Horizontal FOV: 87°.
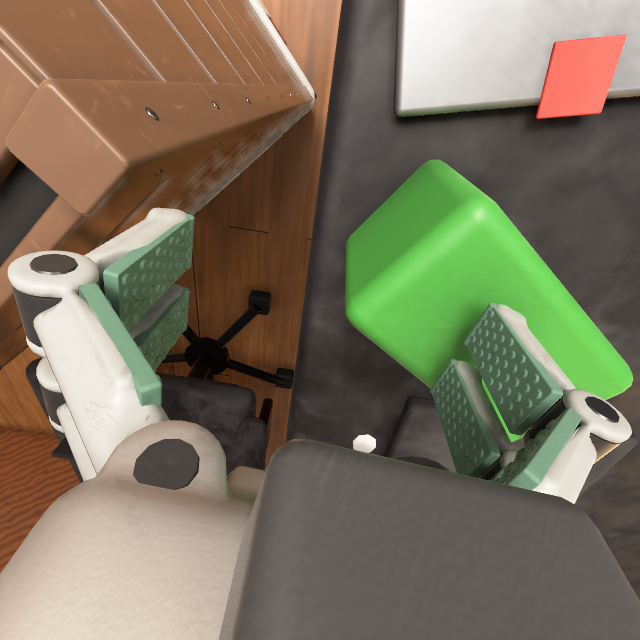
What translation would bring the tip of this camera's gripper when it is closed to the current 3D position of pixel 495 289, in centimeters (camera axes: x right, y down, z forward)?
(7.0, -1.1, 0.6)

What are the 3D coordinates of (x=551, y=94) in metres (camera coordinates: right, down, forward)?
(0.118, -0.115, 0.172)

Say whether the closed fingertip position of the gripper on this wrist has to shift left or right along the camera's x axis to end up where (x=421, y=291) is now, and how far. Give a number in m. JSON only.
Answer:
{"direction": "right", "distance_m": 0.040}

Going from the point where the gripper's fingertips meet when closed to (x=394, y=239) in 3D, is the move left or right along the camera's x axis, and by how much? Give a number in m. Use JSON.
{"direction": "right", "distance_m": 0.032}

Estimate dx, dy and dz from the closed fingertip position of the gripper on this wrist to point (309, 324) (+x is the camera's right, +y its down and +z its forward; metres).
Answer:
(-0.013, 0.006, 0.148)

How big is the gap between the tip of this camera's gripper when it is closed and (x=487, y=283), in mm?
68

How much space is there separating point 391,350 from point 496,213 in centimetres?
7.4

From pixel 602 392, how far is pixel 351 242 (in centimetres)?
15.7

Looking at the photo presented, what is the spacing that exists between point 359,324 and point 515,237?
73 millimetres

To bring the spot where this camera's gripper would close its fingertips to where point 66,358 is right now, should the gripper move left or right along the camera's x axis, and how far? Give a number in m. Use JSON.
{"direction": "left", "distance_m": 0.051}

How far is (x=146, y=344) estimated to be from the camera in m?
0.106

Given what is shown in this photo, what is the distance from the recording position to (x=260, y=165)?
2.973 ft

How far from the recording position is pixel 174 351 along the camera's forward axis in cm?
131.4

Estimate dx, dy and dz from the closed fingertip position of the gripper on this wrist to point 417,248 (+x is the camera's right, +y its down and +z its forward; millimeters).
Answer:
(37, -28, 4)

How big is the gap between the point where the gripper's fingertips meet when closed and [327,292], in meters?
0.129

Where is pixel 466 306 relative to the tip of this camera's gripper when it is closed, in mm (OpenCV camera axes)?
(60, -4, 11)

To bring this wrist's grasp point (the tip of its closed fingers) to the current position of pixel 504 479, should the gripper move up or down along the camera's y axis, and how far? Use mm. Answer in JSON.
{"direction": "down", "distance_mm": 36}

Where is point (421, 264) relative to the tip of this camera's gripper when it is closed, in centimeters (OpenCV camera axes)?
(3.8, -2.1, 0.3)

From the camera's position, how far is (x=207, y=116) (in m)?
0.176

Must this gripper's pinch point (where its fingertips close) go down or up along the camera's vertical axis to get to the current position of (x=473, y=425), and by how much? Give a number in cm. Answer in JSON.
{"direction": "down", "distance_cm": 3.9}
